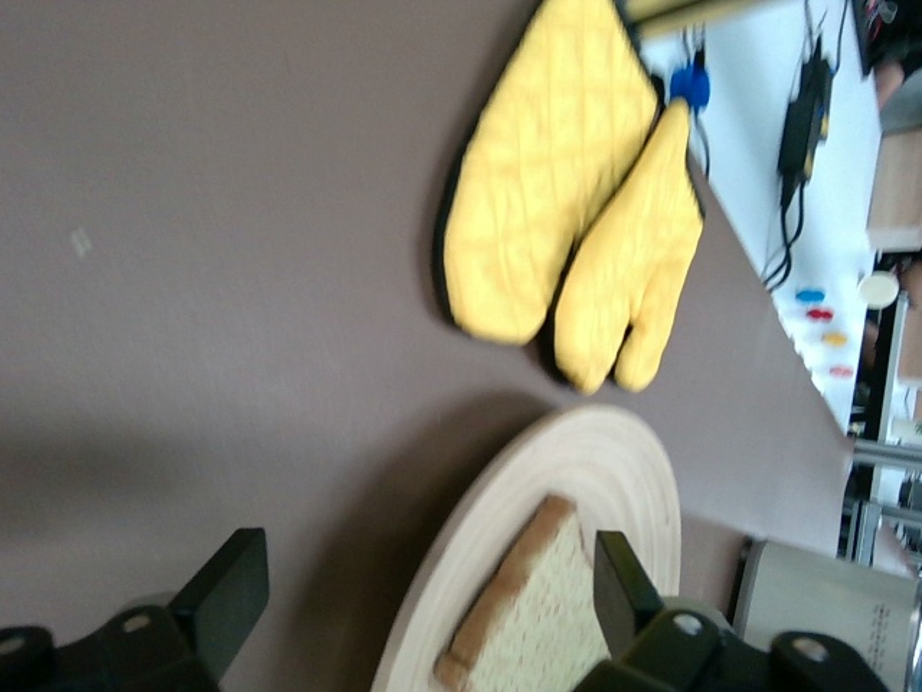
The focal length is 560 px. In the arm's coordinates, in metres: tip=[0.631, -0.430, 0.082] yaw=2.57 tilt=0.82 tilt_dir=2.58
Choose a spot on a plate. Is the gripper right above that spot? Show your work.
Plate: at (576, 462)
Spot straight below the gripper: (280, 497)
Gap right in the picture ≈ 0.172 m
Gap up in the picture ≈ -0.016 m (as if seen from straight overhead; perspective puts the point's pixel above the landing spot)
Picture right, in the arm's axes = (cos(yaw), sin(yaw)) = (cos(2.57), sin(2.57)) = (-0.841, 0.541)
Picture up, in the arm's axes = (-sin(yaw), cos(yaw)) = (-0.541, -0.841)
Move = gap right · picture right + gap up · picture up = 0.172 · (-0.841, 0.541) + (-0.016) · (-0.541, -0.841) = (-0.136, 0.107) m
Target = tip + move = (0.631, -0.430) + (-0.136, 0.107) = (0.495, -0.323) m
Distance to move = √((-0.136)² + 0.107²) = 0.173 m
Lined up (within 0.02 m)? 0.173 ≥ 0.02, so no
